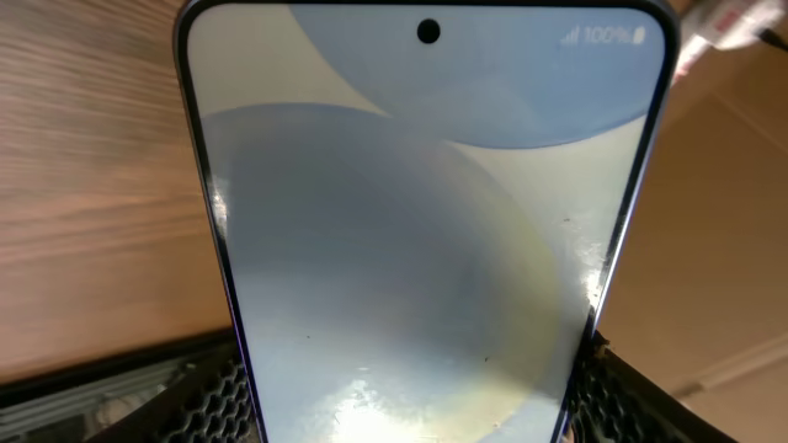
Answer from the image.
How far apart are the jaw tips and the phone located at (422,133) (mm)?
58 millimetres.
